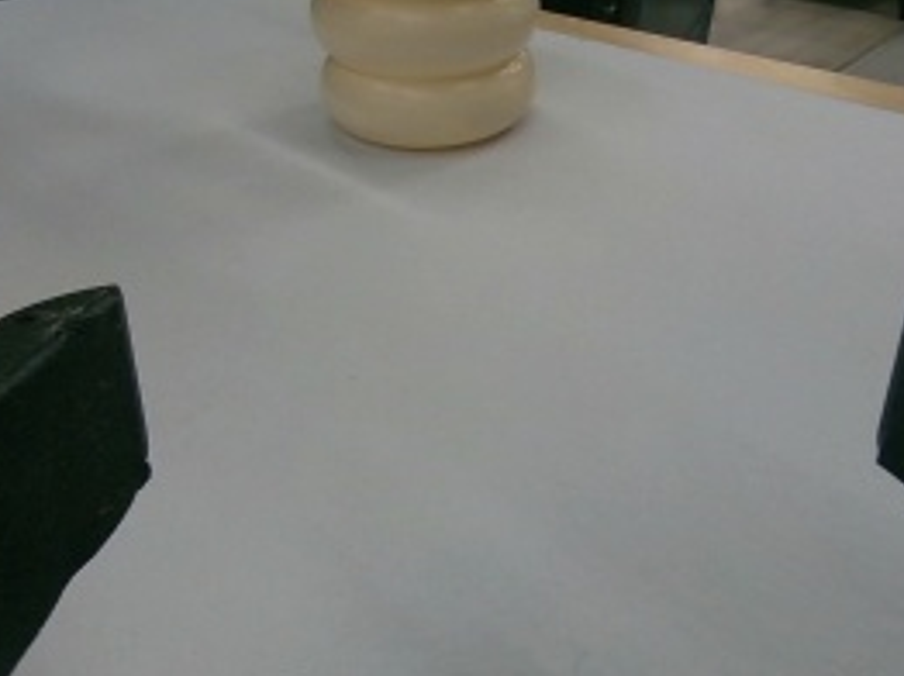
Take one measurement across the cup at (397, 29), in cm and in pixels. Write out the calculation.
Real size ~ 9.4 cm
Opposite edges: (315, 29), (533, 29)
Size in pixels = 533 - 315 = 218 px
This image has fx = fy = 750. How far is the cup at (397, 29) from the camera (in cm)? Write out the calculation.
Depth = focal length * real size / size in pixels = 750 * 9.4 / 218 = 32.3 cm
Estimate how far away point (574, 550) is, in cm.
17.0
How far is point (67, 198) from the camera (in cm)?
31.0
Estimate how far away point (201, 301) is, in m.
0.251
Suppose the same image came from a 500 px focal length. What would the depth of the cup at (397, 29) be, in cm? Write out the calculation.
Depth = focal length * real size / size in pixels = 500 * 9.4 / 218 = 21.6 cm
